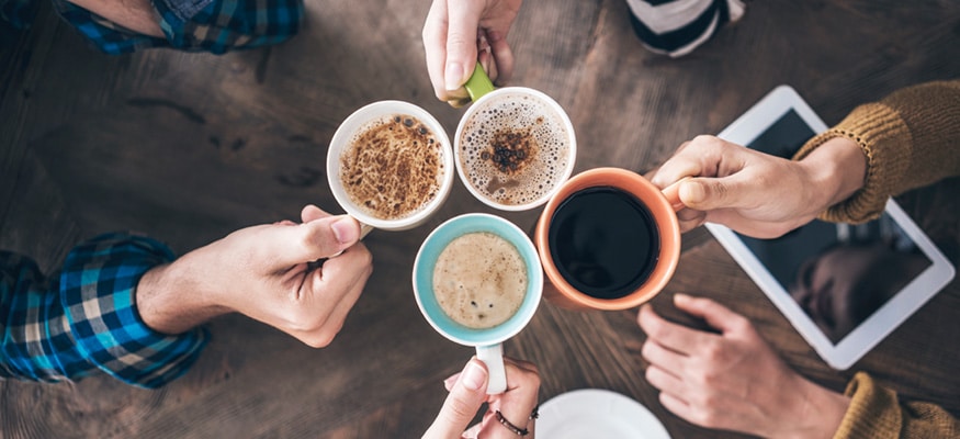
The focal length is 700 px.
- the knitted sweater cuff located at 878,159 distance from lens: 469 millimetres
- the tablet screen distance from viewpoint: 551 millimetres
- point 743,269 vs the teal mug rim located at 430,261 closest: The teal mug rim located at 430,261
- true distance the teal coffee mug located at 478,285 to the knitted sweater cuff located at 878,159: 282 millimetres
- nearer to lens (point 442,22 / point 824,26): Point 442,22
- depth to the teal coffee mug located at 478,285: 445 millimetres
